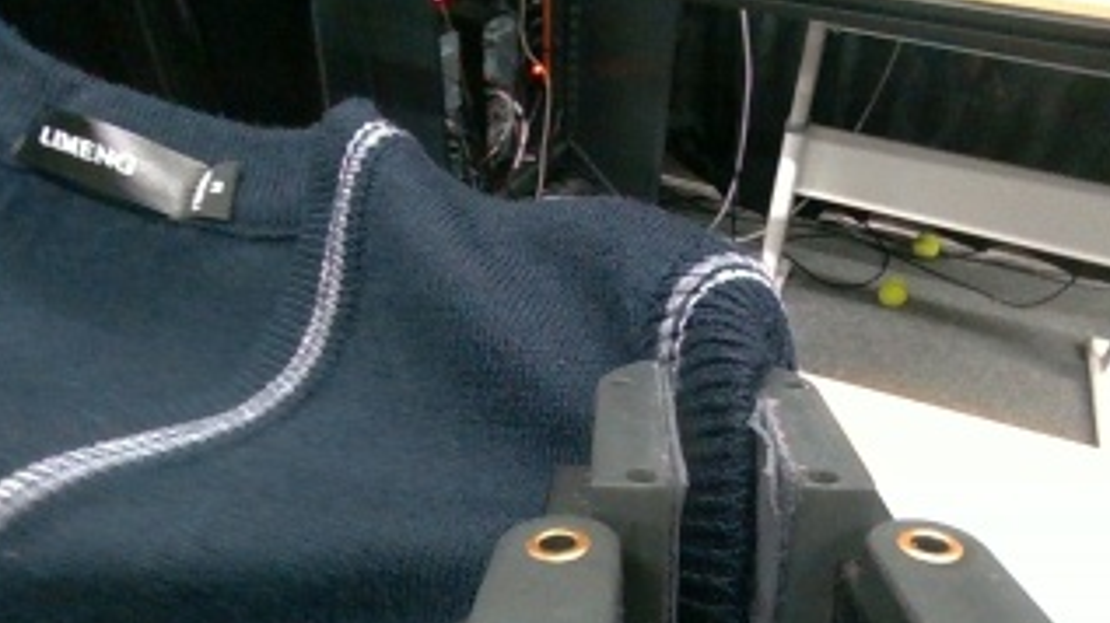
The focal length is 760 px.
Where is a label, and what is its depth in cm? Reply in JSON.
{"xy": [92, 155], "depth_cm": 19.8}
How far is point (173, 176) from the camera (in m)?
0.194
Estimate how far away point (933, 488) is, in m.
0.368
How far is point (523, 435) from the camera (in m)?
0.156
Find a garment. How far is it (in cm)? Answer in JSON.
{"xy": [246, 411], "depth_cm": 17.1}
